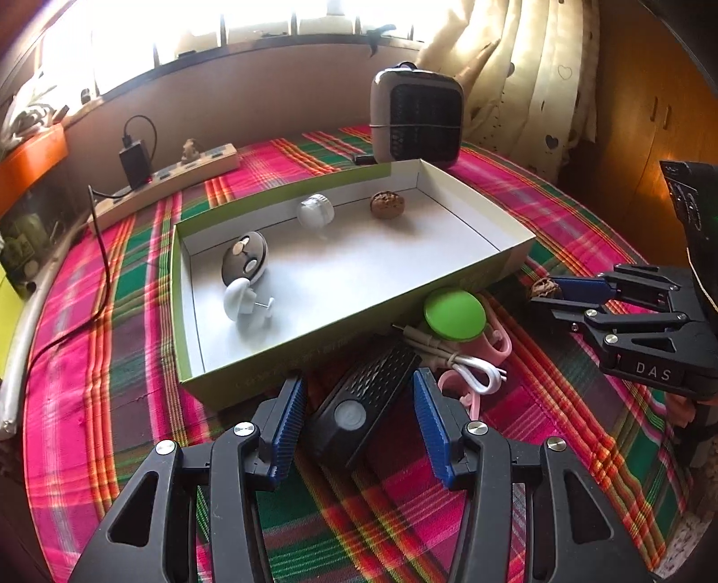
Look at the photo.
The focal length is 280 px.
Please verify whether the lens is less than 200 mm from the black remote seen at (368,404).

Yes.

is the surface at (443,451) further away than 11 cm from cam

No.

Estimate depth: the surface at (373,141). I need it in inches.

11.2 in.

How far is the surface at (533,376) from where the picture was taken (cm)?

13.8 cm.

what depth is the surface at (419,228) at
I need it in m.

0.223 m.

